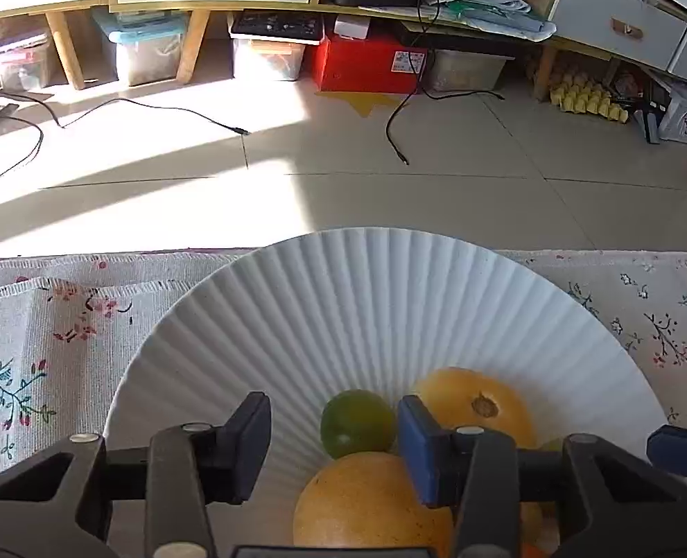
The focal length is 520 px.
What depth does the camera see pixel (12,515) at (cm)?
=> It's 6.1 centimeters away.
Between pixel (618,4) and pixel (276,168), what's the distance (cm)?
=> It comes to 90.4 centimeters.
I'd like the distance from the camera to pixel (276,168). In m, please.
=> That's 0.829 meters.
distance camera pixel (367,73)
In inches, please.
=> Pixel (367,73) sits about 40.4 inches away.
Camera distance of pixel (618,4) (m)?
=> Somewhere near 0.970 meters.
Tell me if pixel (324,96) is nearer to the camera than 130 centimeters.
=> Yes
